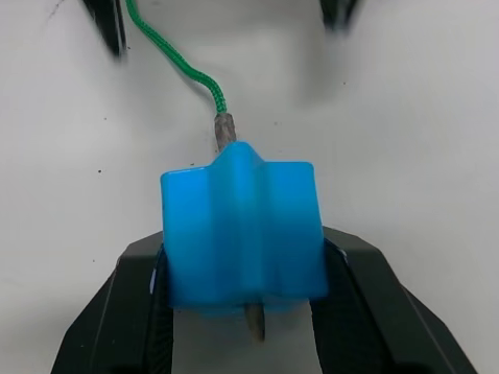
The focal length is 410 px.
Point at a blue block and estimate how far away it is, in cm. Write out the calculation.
Pixel: (242, 237)
Endpoints: (235, 142), (249, 303)
Apparent span = sqrt((249 - 235)^2 + (303 - 142)^2) = 162 px
Physical span: about 3.0 cm
Depth = focal length * physical span / apparent span = 410 * 3.0 / 162 = 7.6 cm
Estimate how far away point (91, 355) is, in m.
0.060
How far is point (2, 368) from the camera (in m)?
0.093
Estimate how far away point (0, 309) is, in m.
0.097
